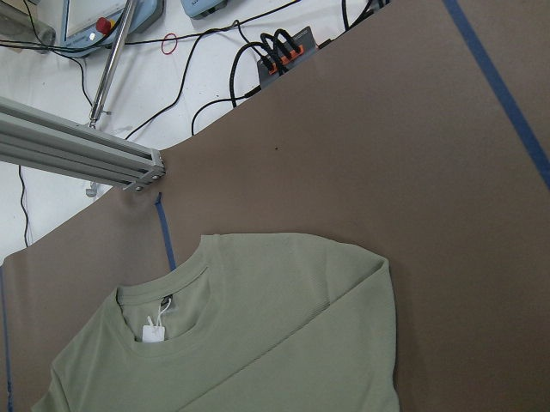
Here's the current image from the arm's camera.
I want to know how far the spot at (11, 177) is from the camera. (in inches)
37.4 in
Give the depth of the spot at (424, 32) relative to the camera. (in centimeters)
38.4 cm
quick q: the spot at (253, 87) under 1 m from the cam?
Yes
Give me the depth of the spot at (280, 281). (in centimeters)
42.1 cm
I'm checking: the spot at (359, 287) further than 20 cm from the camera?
Yes
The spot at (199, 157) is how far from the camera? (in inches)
19.9 in
